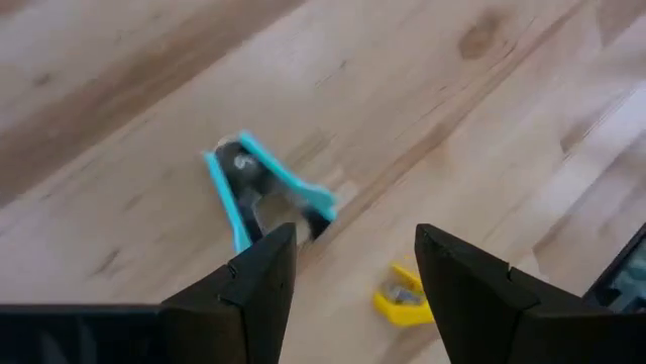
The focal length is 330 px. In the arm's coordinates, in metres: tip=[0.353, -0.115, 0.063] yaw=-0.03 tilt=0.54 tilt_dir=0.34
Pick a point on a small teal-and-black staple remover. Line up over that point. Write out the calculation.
Small teal-and-black staple remover: at (264, 192)
Where the gripper would land: (299, 212)
Gap right in the image ≈ -0.015 m
Gap up in the image ≈ 0.011 m
Image right, in the arm's axes = (cos(yaw), sin(yaw)) = (cos(-0.03), sin(-0.03)) = (1.000, -0.030)
Image up, in the arm's axes = (-sin(yaw), cos(yaw)) = (0.030, 1.000)
Move = gap right × image right + gap up × image up = -0.015 × (1.000, -0.030) + 0.011 × (0.030, 1.000) = (-0.015, 0.011) m
Target = tip + move = (0.353, -0.115) + (-0.015, 0.011) = (0.338, -0.104) m
Distance to move = √((-0.015)² + 0.011²) = 0.019 m
Lined up before moving (within 0.02 m)? 0.019 < 0.02, so yes
